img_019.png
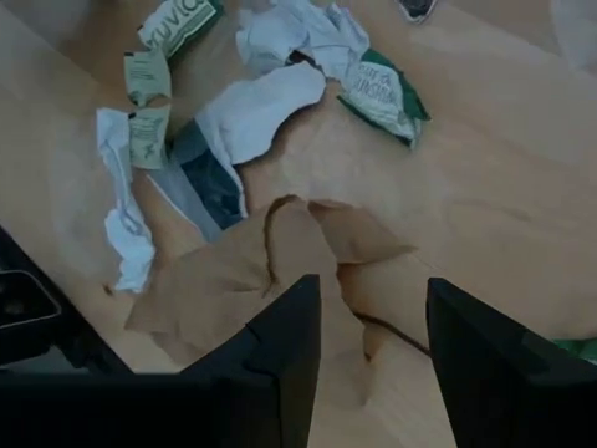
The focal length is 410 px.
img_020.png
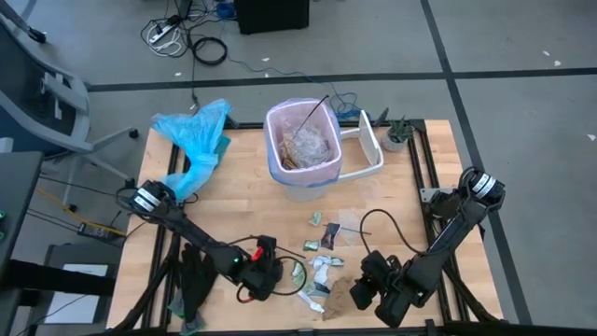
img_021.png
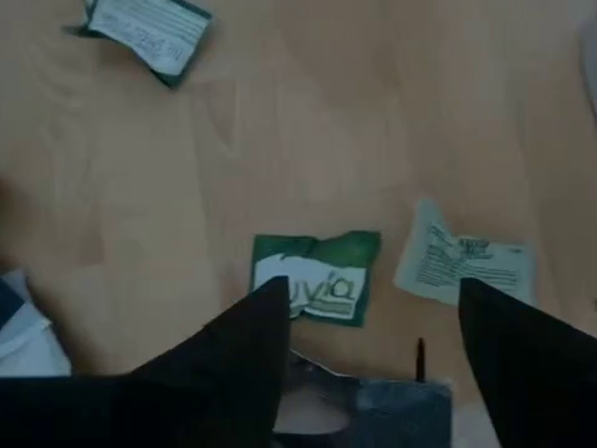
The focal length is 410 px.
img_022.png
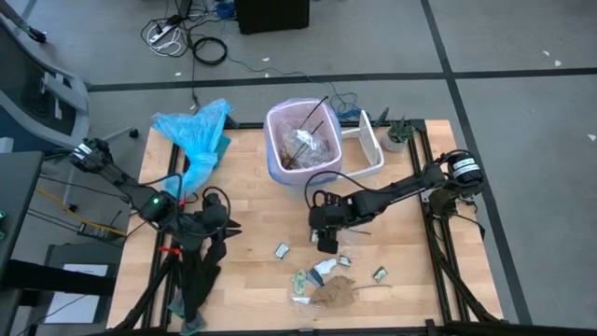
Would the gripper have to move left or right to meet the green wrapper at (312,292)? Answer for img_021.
left
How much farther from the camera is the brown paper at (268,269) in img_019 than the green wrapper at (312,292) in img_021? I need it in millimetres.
31 millimetres
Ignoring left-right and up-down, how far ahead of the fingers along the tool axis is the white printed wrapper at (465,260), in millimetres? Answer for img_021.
49 millimetres
